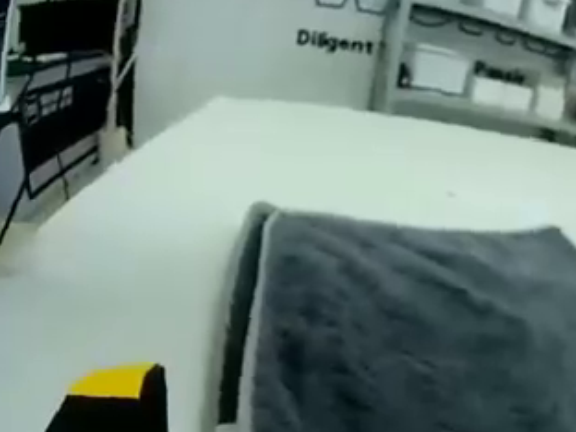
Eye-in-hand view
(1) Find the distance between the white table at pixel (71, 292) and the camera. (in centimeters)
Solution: 27.0 cm
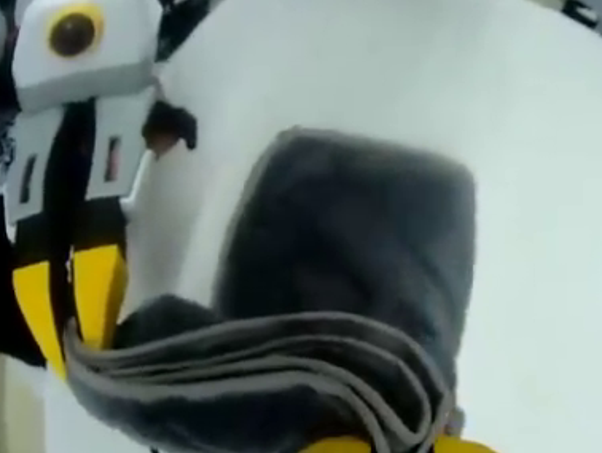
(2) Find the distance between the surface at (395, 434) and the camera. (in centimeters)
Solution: 8.2 cm
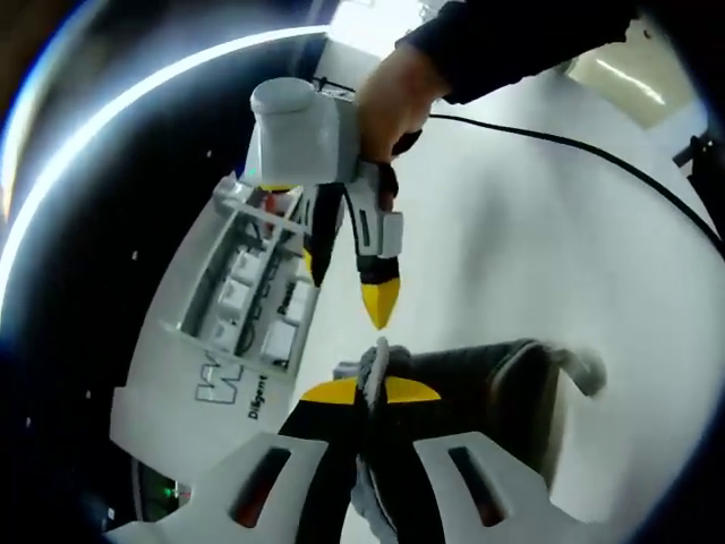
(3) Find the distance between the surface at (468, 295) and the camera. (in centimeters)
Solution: 19.6 cm
